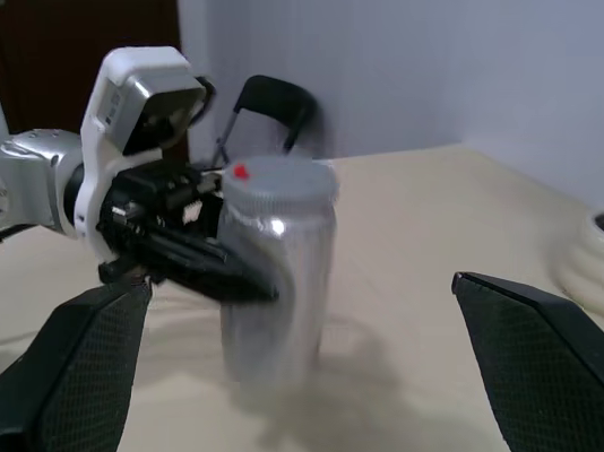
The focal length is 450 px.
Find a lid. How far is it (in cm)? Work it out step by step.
Location: (274, 184)
Endpoints: (222, 184), (337, 184)
Apparent size = 337 - 222 = 115 px
Real size ≈ 5.2 cm
Distance from the camera = focal length · real size / apparent size = 450 · 5.2 / 115 = 20.3 cm
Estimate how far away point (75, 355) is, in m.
0.065
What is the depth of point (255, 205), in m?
0.194
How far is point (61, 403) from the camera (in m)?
0.061
